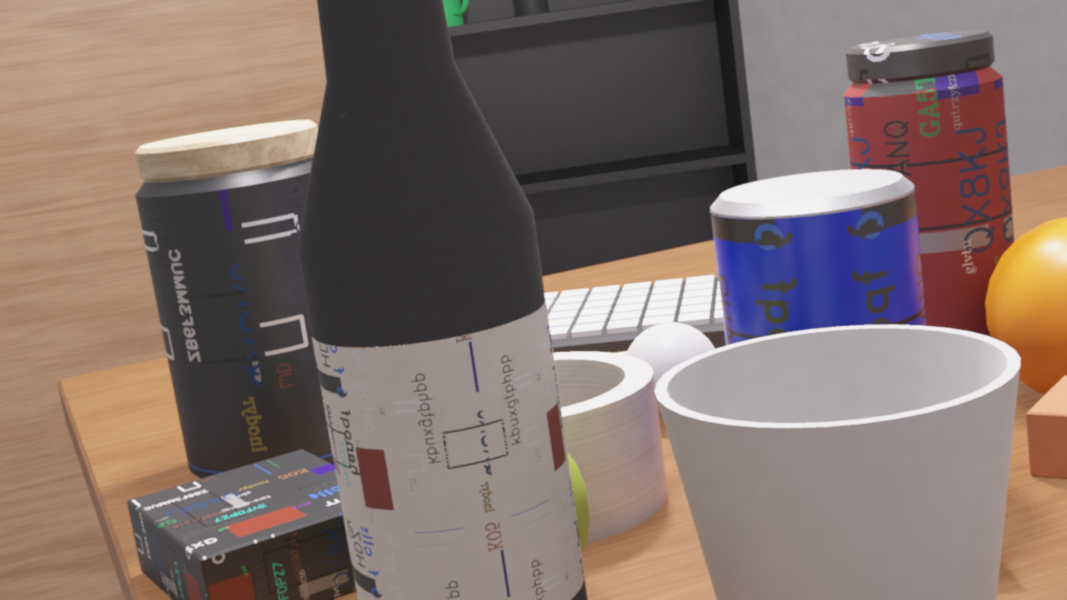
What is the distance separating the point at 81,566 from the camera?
1.678 m

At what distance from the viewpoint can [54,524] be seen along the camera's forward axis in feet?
5.447

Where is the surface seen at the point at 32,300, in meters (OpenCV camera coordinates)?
(-0.567, 0.000, 1.617)

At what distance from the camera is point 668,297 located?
809 millimetres

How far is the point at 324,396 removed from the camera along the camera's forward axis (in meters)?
0.357

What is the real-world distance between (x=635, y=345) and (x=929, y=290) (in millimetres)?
129

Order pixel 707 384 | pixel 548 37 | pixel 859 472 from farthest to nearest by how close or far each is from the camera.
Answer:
pixel 548 37 → pixel 707 384 → pixel 859 472

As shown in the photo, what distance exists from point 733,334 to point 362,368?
21.7 cm

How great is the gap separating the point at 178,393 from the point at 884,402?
341 mm

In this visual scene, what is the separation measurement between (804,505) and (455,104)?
0.411 feet

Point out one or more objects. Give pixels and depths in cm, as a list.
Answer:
- box (247,533): 48.0 cm

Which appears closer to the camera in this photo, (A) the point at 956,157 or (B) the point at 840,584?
(B) the point at 840,584

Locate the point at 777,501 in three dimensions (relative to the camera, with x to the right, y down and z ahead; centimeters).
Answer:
(5.7, 4.7, 33.5)

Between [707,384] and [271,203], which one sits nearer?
[707,384]

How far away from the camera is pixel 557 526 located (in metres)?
0.359

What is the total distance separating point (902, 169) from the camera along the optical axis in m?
0.605

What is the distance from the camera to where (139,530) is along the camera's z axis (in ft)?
1.732

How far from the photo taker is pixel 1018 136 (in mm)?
3970
